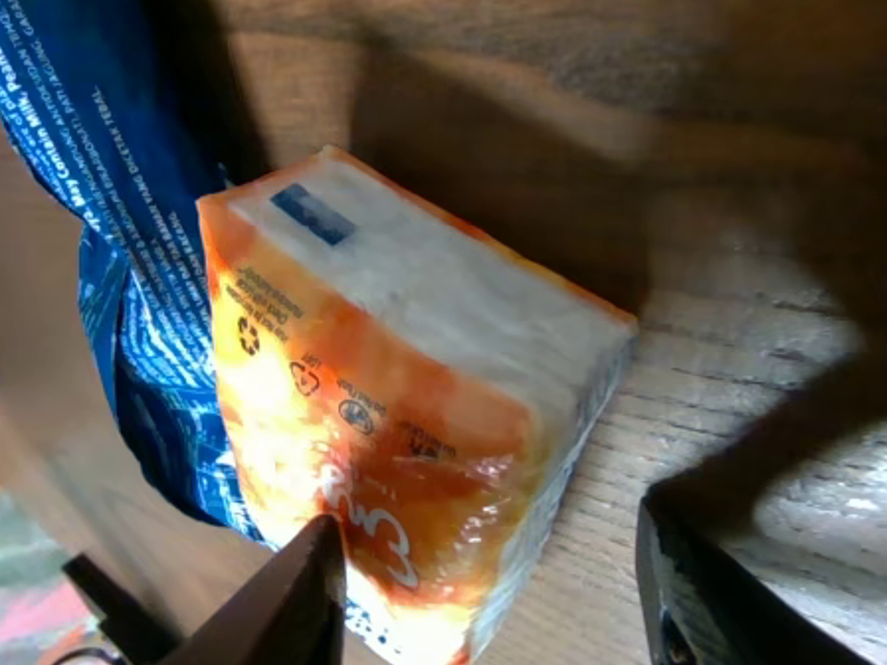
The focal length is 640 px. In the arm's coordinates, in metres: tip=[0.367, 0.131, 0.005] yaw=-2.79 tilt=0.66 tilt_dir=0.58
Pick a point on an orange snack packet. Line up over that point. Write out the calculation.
Orange snack packet: at (422, 359)
Going straight down, the gripper lands at: (474, 561)
Offset right in the picture ~ -0.001 m
Offset up in the picture ~ 0.040 m
Picture right, in the arm's axes = (cos(yaw), sin(yaw)) = (cos(-2.79), sin(-2.79)) = (-0.939, -0.344)
Picture up, in the arm's axes = (-sin(yaw), cos(yaw)) = (0.344, -0.939)
Move = offset right * picture right + offset up * picture up = -0.001 * (-0.939, -0.344) + 0.040 * (0.344, -0.939) = (0.015, -0.037) m
Target = tip + move = (0.367, 0.131) + (0.015, -0.037) = (0.382, 0.094) m
Distance to move = sqrt(0.015**2 + (-0.037)**2) = 0.040 m
Already lined up (within 0.02 m)? 0.040 >= 0.02, so no
